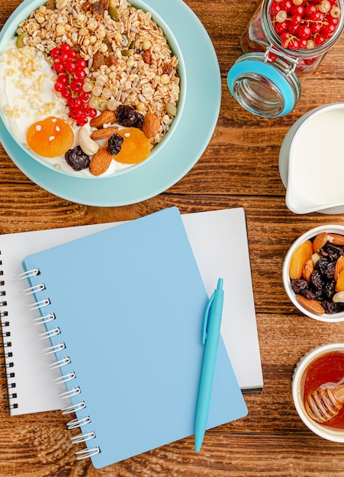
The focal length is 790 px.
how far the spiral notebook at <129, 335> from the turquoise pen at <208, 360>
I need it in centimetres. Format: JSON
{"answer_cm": 7.1}
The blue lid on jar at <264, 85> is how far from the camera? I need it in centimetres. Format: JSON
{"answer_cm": 65.3}
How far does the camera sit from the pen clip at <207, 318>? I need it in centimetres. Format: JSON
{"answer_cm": 67.2}
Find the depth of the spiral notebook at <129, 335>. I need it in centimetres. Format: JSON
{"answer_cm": 67.5}
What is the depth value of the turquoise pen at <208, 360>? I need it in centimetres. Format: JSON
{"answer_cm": 66.8}
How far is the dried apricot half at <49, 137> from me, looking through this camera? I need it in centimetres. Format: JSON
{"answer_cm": 60.9}
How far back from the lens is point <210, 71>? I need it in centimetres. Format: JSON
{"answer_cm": 65.9}
